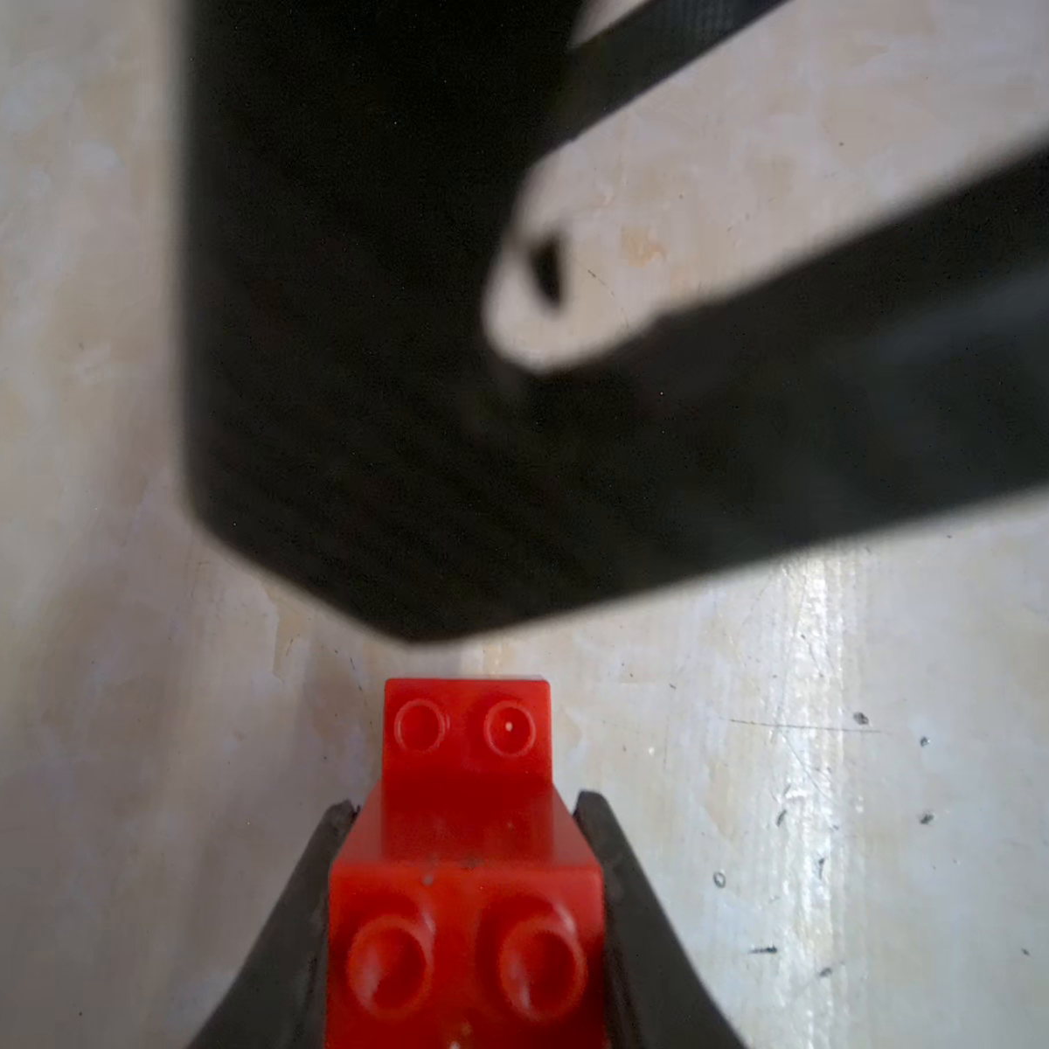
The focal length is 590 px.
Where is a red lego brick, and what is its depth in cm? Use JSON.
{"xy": [467, 879], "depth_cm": 6.6}
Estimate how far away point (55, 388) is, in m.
0.20
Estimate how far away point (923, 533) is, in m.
0.16
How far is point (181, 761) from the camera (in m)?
0.17
